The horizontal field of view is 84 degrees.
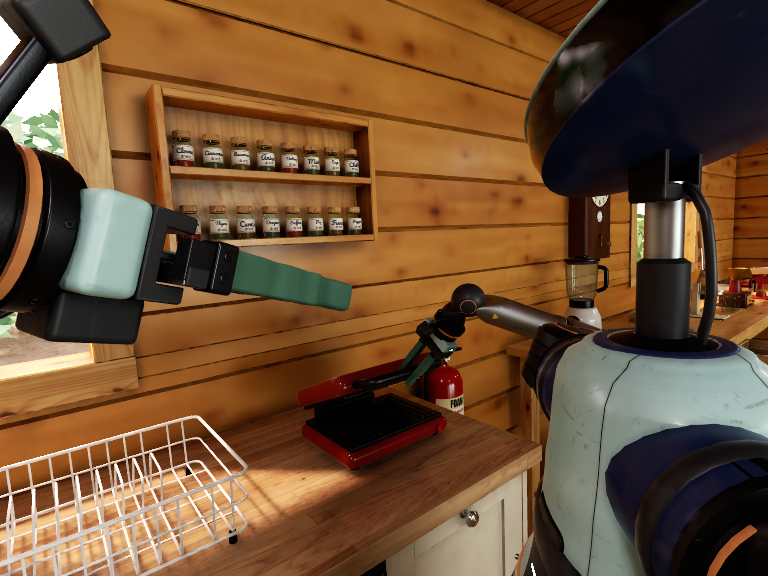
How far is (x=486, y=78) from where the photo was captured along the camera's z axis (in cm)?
174.6

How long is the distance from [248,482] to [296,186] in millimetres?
778

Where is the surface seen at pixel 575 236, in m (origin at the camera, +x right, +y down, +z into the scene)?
(0.966, -0.260, 2.169)

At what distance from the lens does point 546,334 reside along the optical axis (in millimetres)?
575

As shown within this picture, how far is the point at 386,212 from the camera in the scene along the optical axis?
57.76 inches

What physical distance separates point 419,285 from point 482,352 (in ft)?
1.57

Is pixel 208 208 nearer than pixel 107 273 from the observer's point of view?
No

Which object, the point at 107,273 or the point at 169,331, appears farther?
the point at 169,331

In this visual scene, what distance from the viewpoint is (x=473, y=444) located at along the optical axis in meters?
1.02

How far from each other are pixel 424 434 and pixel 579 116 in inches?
34.96

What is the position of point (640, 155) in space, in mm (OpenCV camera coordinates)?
(188, -97, 316)

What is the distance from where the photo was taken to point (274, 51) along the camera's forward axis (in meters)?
1.19

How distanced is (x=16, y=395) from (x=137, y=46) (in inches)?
31.67

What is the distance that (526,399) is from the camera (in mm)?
1881

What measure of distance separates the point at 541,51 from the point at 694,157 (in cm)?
195.6

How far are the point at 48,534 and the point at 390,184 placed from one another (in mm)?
1229

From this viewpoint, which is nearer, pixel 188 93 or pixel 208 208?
pixel 188 93

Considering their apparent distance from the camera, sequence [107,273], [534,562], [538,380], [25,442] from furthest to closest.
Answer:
[25,442] → [538,380] → [534,562] → [107,273]

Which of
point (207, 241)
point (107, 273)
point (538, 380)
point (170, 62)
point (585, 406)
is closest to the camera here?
point (107, 273)

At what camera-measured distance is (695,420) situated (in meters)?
0.28

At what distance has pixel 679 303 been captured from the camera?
33.6 cm

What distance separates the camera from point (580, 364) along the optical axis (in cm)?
35.6

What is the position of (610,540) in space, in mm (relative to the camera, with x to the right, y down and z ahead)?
(162, 180, 307)
